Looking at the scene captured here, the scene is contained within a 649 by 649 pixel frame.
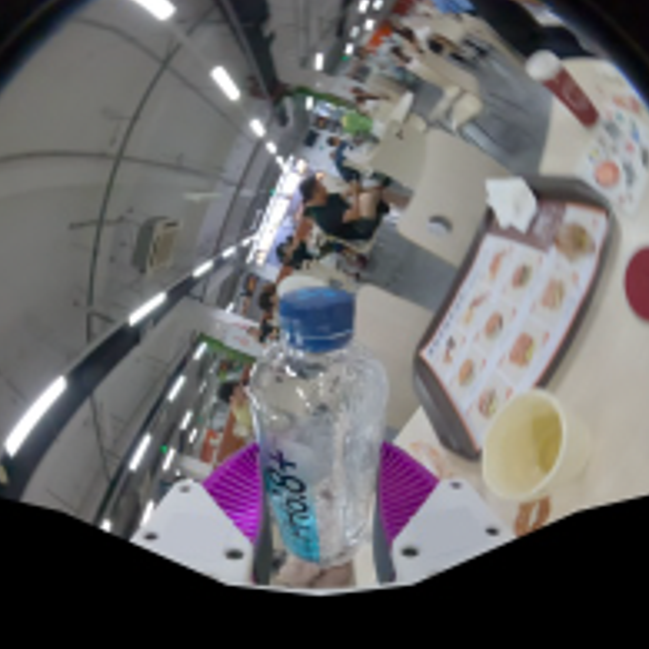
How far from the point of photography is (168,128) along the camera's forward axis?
298.8cm

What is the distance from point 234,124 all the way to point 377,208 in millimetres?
4326

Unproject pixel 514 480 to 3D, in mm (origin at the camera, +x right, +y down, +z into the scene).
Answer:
(173, 141, 191)

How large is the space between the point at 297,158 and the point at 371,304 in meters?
6.713

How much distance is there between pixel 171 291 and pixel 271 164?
4050mm

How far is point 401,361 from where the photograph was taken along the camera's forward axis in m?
0.725

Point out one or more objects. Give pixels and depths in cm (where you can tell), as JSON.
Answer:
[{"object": "pale yellow cup", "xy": [527, 444], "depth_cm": 22.1}, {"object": "clear water bottle", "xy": [314, 427]}, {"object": "blue cap", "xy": [317, 307]}, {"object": "table", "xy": [600, 361]}, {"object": "ceiling", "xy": [114, 194], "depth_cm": 276.6}, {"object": "printed menu sheet", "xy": [507, 311], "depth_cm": 36.2}]

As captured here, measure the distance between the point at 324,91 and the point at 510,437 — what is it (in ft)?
23.034

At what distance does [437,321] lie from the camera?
0.526 metres

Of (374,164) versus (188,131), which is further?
(188,131)

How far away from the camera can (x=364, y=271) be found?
3757 mm

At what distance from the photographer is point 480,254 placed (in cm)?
46.1

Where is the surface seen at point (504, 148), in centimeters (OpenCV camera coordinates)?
(142.2, -140.5, 162.1)

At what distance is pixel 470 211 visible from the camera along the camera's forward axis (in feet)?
1.895

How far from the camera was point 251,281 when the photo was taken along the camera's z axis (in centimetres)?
656.0

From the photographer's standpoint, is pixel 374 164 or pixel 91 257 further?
pixel 91 257

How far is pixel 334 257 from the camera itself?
3.699m

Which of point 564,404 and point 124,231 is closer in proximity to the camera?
point 564,404
